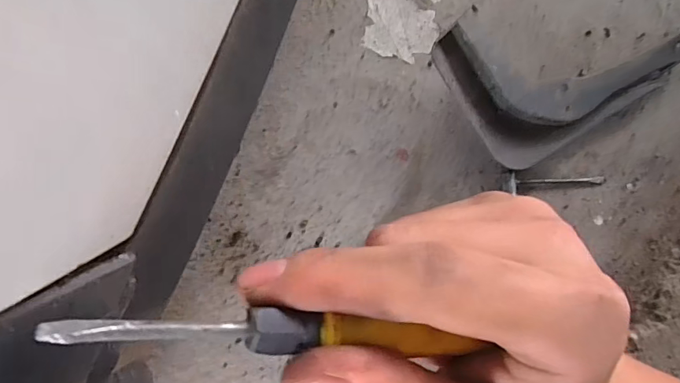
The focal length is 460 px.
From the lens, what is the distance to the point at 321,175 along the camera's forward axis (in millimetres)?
604

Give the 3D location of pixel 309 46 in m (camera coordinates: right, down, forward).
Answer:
(-0.039, -0.194, 0.615)

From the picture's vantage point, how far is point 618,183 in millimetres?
593

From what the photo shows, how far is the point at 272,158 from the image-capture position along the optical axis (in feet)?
1.977

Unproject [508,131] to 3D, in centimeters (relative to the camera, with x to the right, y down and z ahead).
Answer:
(21.5, -7.6, 56.9)

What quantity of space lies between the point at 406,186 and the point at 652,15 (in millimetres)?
416

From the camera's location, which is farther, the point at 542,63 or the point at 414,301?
the point at 542,63

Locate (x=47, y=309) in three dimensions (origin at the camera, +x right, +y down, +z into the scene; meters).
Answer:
(-0.064, 0.026, 0.104)

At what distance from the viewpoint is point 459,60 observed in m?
0.554

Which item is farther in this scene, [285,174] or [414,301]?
[285,174]

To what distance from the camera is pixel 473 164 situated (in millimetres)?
600

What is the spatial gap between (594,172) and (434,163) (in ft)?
0.709

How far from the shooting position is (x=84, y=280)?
4.55 inches

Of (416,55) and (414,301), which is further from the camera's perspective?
(416,55)

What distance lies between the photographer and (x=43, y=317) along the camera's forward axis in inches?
4.06

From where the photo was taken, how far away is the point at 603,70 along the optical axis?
586mm

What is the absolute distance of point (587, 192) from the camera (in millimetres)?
599

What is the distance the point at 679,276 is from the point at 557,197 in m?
0.183

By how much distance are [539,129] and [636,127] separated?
0.146m

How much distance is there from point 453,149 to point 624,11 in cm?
31.1

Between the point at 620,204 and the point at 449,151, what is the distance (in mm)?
240
